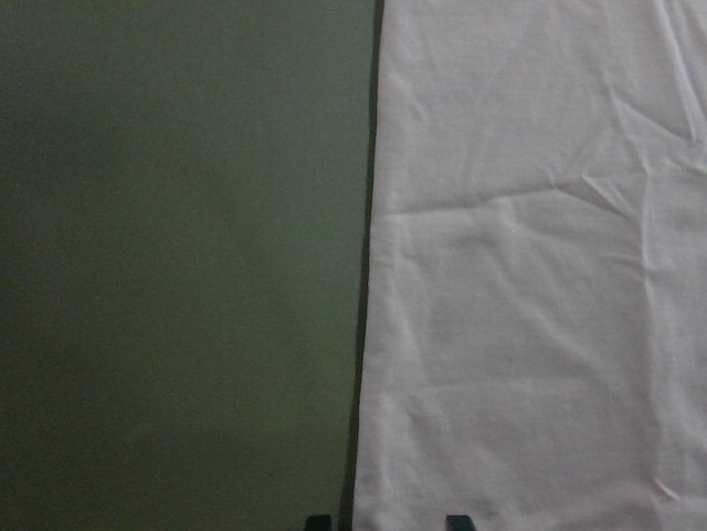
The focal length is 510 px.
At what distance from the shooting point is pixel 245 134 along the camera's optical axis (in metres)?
0.17

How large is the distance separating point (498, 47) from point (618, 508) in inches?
6.80

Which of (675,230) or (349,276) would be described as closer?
(349,276)

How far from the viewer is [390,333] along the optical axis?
17.2cm

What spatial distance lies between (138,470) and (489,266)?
0.431 ft

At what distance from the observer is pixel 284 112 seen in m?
0.18

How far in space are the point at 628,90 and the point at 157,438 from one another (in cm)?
21.2

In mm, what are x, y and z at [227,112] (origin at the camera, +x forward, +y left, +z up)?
(173, 43, 53)

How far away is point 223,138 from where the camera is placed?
0.564ft

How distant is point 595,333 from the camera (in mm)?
186

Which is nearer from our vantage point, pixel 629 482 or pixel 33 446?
pixel 33 446

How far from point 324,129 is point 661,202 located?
13.2 centimetres

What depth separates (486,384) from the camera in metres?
0.18

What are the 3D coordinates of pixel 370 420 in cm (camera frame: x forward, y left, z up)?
(16.7, -0.5, -5.0)

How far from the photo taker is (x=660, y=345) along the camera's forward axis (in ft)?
0.62

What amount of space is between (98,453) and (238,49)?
0.450 ft

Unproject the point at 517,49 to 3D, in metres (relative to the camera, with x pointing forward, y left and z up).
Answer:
(0.196, -0.063, 0.084)

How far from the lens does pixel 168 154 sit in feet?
0.55

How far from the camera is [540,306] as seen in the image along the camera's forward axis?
0.18m

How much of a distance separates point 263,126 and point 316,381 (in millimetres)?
87

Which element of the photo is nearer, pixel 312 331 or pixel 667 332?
pixel 312 331
